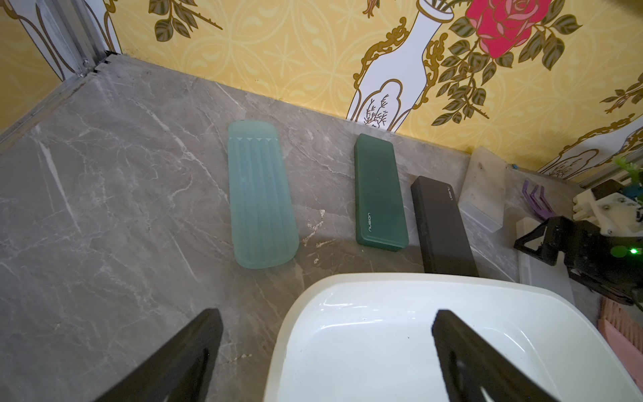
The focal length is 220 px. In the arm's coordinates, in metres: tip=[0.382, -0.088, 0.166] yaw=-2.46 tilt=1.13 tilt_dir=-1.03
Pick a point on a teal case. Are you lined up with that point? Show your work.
Teal case: at (262, 198)
Spot straight below the gripper: (292, 342)
Error right in the image ≈ -0.042 m
Error up in the image ≈ 0.161 m
Image right, in the arm's axes = (cos(yaw), sin(yaw)) = (cos(-2.46), sin(-2.46)) = (-0.777, -0.630)
Image up, in the arm's axes = (-sin(yaw), cos(yaw)) = (0.630, -0.777)
Move = error right × image right + error up × image up = -0.042 × (-0.777, -0.630) + 0.161 × (0.630, -0.777) = (0.134, -0.099) m
Goal = tip + move = (0.382, -0.088) + (0.134, -0.099) = (0.516, -0.187) m
Length of the move = √(0.134² + (-0.099)²) = 0.167 m
Lined up (within 0.02 m)? 0.167 ≥ 0.02, so no
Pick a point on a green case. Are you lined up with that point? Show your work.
Green case: at (379, 195)
Spot straight below the gripper: (292, 342)
Error right in the image ≈ 0.128 m
Error up in the image ≈ 0.187 m
Image right, in the arm's axes = (cos(yaw), sin(yaw)) = (cos(-2.46), sin(-2.46)) = (-0.777, -0.630)
Image up, in the arm's axes = (-sin(yaw), cos(yaw)) = (0.630, -0.777)
Move = error right × image right + error up × image up = 0.128 × (-0.777, -0.630) + 0.187 × (0.630, -0.777) = (0.018, -0.226) m
Goal = tip + move = (0.382, -0.088) + (0.018, -0.226) = (0.400, -0.314) m
Length of the move = √(0.018² + (-0.226)²) = 0.227 m
Lined up (within 0.02 m)? 0.227 ≥ 0.02, so no
